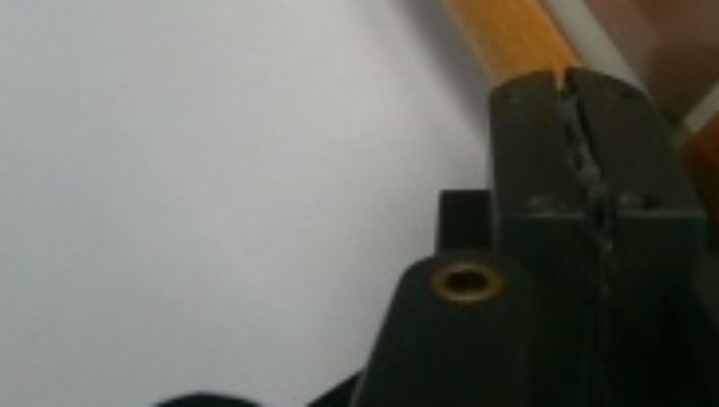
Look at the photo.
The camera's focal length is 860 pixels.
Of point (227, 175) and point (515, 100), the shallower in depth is point (515, 100).
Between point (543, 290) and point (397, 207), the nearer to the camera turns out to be point (543, 290).
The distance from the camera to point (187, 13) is 14.3 cm.
